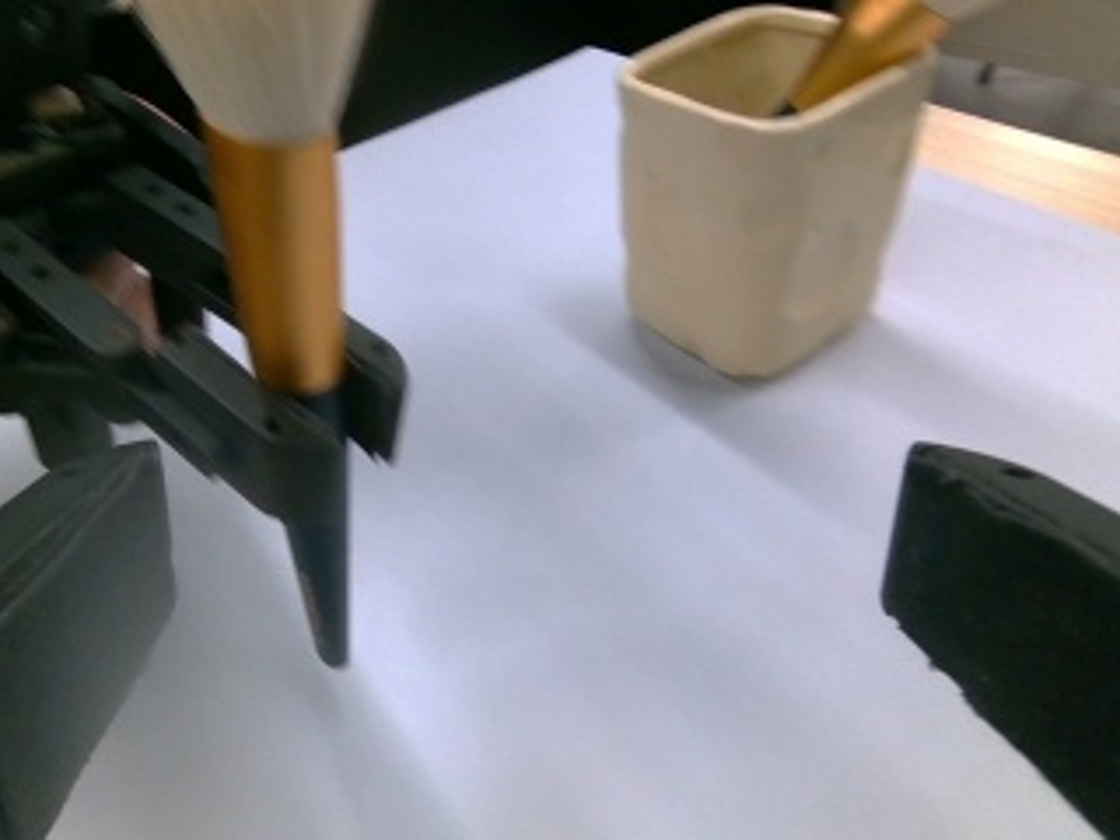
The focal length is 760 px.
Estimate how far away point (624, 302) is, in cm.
35.0
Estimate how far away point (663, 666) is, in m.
0.23
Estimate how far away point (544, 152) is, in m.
0.47
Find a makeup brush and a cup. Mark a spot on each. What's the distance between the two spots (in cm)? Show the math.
Makeup brush: at (274, 183), depth ≈ 10.7 cm
Cup: at (761, 190), depth ≈ 23.7 cm
Offset across the image ≈ 12.7 cm
Depth offset = 23.7 − 10.7 = 13.0 cm
Total distance = √(offset across the image² + depth offset²) = √(12.7² + 13.0²) = 18.2 cm
